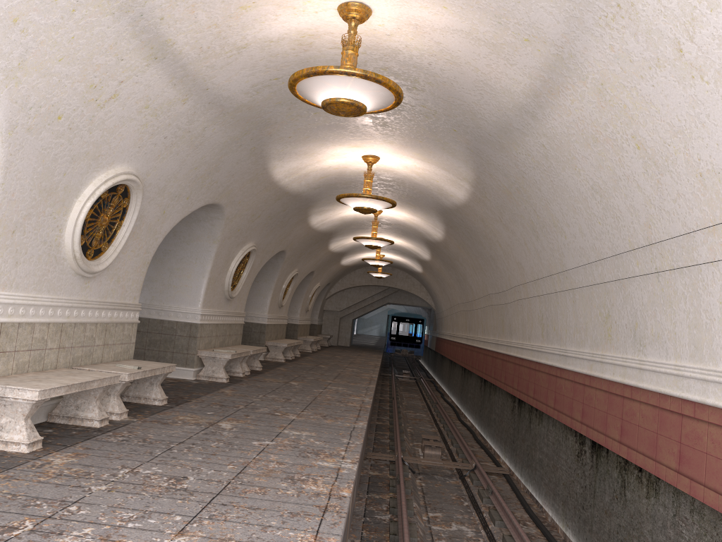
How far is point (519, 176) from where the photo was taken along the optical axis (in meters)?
7.61

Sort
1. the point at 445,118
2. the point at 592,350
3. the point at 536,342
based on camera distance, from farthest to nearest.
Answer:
1. the point at 536,342
2. the point at 445,118
3. the point at 592,350

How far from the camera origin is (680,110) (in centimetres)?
406

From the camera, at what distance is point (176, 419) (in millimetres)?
6978

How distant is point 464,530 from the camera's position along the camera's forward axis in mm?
7790

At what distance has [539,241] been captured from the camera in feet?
27.7

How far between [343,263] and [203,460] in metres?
19.9

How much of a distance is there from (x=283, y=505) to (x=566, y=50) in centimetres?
389

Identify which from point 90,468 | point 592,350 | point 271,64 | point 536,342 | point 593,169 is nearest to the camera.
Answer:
point 90,468

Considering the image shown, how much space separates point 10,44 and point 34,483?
9.68 feet

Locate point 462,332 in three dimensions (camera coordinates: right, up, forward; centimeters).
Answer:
(315, -190, 1947)

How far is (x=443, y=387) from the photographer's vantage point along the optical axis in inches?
975

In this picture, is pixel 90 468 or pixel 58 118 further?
pixel 58 118

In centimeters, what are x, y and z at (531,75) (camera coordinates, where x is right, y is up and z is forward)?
(148, 170, 542)

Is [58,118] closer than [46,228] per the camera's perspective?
Yes

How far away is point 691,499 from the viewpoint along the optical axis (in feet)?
15.5

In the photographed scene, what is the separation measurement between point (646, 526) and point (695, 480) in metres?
1.19

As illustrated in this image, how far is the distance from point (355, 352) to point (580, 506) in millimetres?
19194

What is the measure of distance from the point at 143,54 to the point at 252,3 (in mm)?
1021

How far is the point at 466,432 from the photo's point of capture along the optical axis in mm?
14731

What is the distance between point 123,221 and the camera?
7.08 meters

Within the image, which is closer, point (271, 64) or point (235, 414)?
point (271, 64)

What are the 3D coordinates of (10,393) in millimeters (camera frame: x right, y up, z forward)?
(-2762, -963, 4924)
